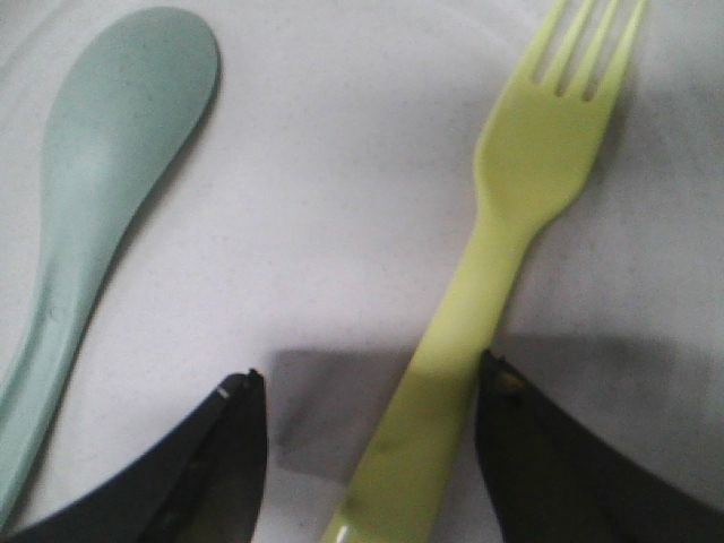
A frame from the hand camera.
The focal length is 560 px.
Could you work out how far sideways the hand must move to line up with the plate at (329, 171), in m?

0.010 meters left

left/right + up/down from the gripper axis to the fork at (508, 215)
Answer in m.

0.030 meters right / 0.036 meters up

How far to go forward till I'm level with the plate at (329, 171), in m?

Approximately 0.040 meters

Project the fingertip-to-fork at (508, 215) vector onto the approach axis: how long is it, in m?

Approximately 0.022 meters

